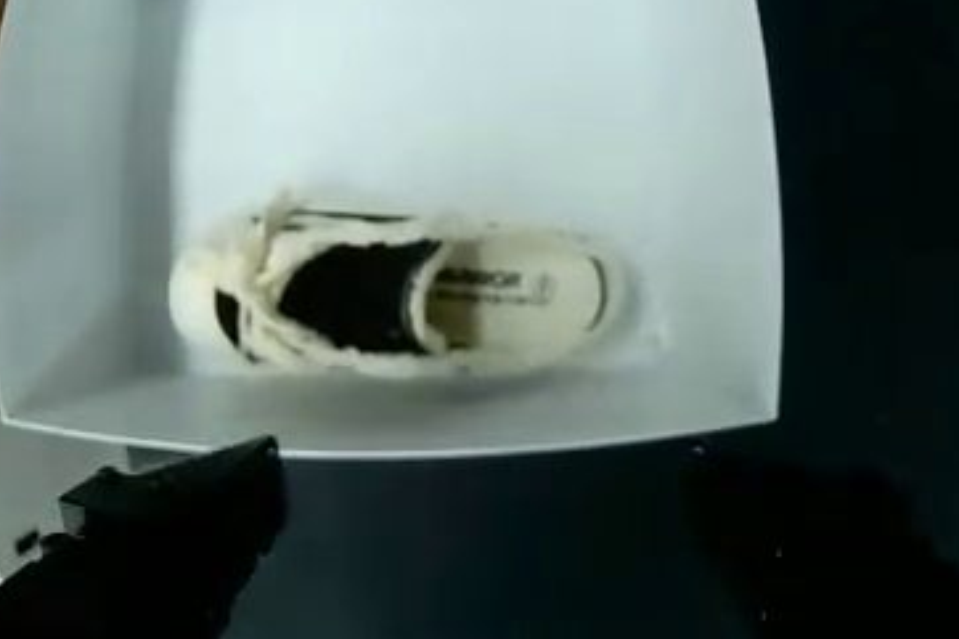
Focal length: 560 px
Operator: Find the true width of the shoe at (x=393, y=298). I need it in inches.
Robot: Looks like 2.8 in.
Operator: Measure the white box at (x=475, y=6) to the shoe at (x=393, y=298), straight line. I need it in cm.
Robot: Roughly 19.7 cm.
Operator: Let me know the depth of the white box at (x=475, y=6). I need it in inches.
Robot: It's roughly 13.3 in from the lens.
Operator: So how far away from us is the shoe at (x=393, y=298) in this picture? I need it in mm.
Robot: I'd say 275 mm.
